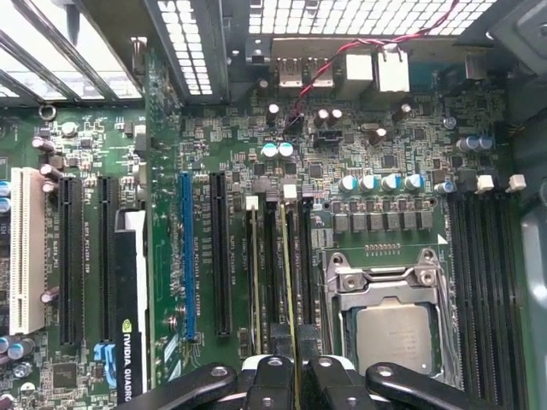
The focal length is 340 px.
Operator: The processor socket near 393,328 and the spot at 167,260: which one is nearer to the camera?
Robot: The spot at 167,260.
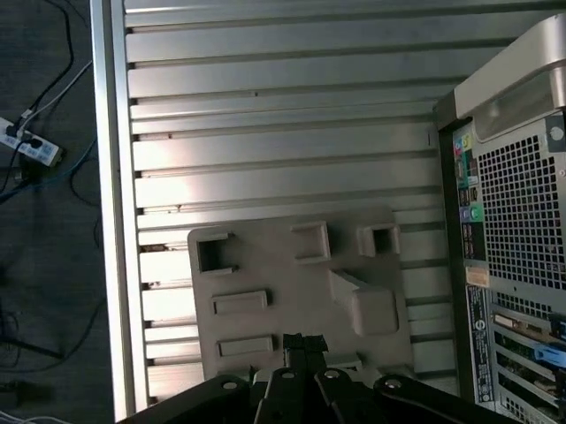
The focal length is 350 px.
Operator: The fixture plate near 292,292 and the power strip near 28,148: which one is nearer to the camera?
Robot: The fixture plate.
